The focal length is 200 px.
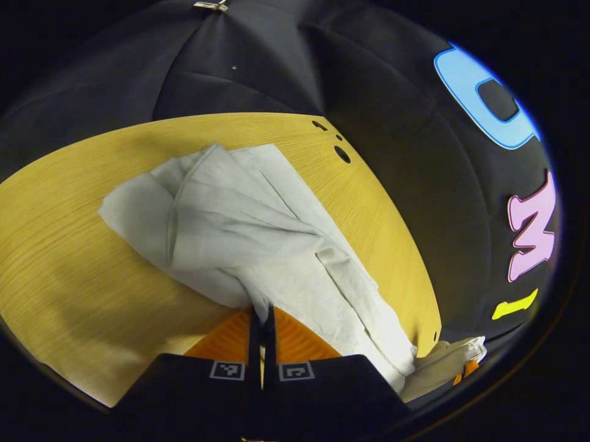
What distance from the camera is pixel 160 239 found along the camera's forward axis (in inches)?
4.17

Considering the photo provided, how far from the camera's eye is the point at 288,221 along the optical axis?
18.9 centimetres

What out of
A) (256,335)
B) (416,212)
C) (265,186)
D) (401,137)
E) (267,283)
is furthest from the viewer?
(416,212)

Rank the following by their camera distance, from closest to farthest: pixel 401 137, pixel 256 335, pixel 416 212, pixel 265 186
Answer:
pixel 256 335 < pixel 265 186 < pixel 401 137 < pixel 416 212

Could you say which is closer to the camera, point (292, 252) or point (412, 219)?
point (292, 252)

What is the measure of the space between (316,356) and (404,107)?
54.7 cm

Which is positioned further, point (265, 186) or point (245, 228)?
point (265, 186)

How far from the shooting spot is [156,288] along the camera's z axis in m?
0.10

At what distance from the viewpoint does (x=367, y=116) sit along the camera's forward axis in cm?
44.9

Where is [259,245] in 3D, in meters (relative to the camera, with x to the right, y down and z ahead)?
(-0.028, 0.023, 0.154)

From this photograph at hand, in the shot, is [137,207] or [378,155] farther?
[378,155]

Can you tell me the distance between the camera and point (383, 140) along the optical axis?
0.47 m

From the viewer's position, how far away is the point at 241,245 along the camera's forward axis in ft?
0.47

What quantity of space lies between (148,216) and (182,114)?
1.608 ft

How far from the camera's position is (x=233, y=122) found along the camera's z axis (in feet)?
0.74

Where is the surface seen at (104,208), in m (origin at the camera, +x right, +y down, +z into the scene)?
(-0.126, -0.011, 0.085)

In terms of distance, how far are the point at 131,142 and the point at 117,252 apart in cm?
11.4

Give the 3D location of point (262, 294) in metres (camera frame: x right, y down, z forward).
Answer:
(-0.023, 0.063, 0.138)

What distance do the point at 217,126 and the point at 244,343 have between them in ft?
0.81

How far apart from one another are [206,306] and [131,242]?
72 mm

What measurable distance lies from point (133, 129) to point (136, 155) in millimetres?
43

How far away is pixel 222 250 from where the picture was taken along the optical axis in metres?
0.13

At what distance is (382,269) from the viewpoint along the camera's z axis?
313 millimetres
